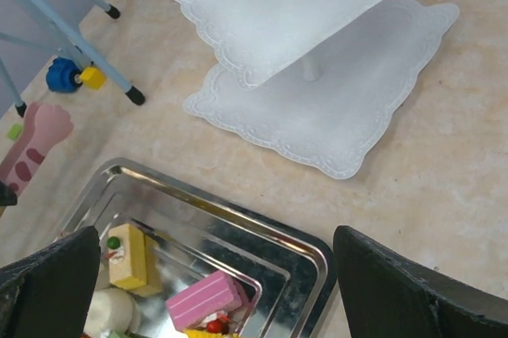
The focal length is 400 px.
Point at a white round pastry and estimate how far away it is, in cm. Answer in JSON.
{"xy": [110, 311], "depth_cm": 41.0}
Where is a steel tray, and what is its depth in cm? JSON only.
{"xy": [211, 235], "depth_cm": 44.0}
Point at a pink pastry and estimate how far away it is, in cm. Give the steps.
Location: (214, 294)
Opposite edges: (172, 317), (239, 284)
Apparent size = √((239 - 172)² + (317 - 284)²) = 75 px
Physical size ≈ 7.1 cm
Distance from the camera = focal length × physical size / apparent size = 400 × 7.1 / 75 = 37.9 cm
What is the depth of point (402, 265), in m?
0.105
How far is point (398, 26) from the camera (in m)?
0.466
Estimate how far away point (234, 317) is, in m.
0.385
